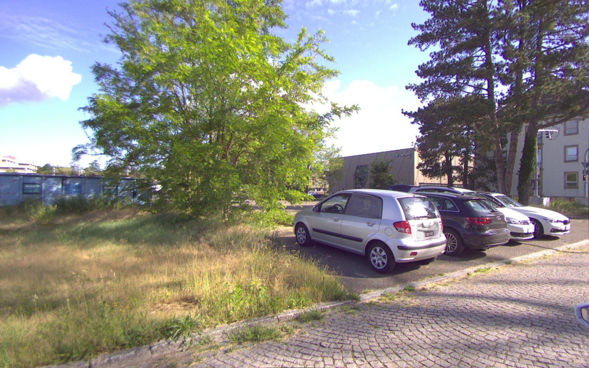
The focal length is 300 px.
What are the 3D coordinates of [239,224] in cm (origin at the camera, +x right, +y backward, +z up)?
(-164, -864, -104)

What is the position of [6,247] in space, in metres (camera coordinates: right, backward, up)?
(-6.45, -6.72, -1.32)

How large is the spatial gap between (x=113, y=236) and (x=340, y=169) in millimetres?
44563

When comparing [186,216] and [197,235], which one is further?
[186,216]

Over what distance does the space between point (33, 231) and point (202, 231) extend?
442 centimetres

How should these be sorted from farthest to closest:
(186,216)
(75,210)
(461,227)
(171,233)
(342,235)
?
(75,210), (186,216), (171,233), (461,227), (342,235)

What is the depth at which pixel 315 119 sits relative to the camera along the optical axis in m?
9.69

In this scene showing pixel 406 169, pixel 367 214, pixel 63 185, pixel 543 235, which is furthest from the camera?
pixel 406 169

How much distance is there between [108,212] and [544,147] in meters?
53.6

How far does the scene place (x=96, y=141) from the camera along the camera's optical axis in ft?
30.7

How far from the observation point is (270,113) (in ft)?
23.1

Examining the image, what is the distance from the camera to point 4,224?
373 inches

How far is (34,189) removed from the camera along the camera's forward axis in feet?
45.0

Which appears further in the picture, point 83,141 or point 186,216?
point 83,141

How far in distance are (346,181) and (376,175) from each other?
82.9ft

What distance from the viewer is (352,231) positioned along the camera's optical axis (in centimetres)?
613

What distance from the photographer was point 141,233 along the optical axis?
785 cm

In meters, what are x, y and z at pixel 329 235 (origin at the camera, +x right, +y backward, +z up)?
(0.72, -6.78, -1.07)

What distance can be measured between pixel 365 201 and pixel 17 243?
8.02 metres

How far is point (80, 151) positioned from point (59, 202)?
11.2 feet

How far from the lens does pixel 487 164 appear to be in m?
43.9

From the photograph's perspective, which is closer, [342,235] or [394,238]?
[394,238]

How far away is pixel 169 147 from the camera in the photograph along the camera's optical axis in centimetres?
781
